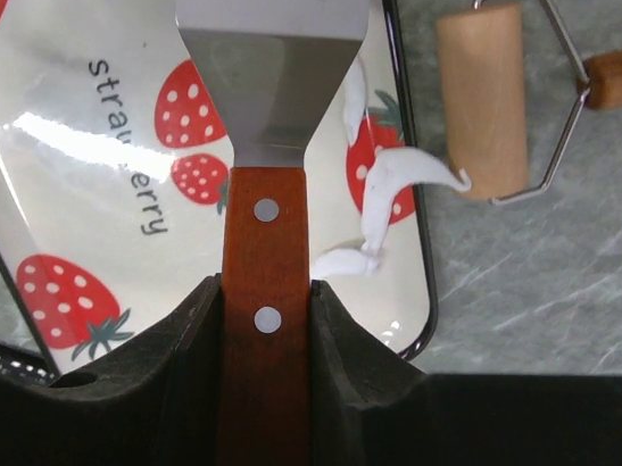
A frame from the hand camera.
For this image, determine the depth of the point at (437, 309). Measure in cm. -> 32.2
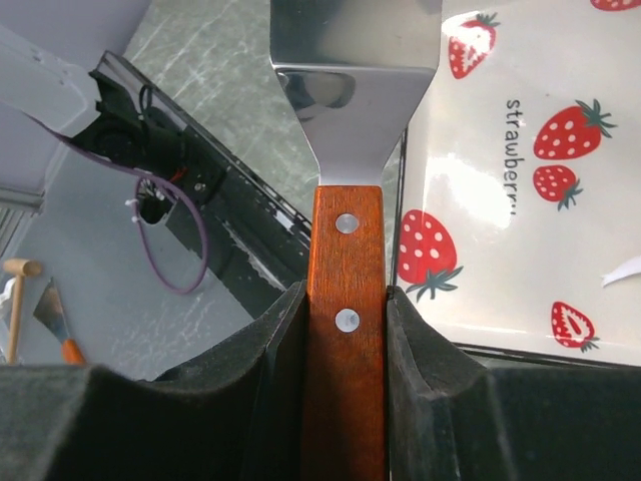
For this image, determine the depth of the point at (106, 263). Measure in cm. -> 69.4
